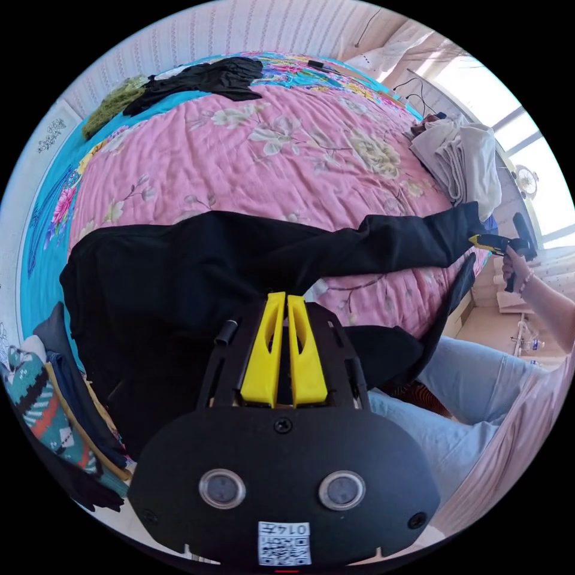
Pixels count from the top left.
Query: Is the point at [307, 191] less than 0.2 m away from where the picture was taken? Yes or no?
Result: No
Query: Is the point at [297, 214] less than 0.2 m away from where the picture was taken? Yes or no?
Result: No
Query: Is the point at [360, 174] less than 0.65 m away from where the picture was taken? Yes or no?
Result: Yes
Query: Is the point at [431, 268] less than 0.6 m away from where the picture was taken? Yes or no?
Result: Yes
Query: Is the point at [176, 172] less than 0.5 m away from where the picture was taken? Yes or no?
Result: Yes
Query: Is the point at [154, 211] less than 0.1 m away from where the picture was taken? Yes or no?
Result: No
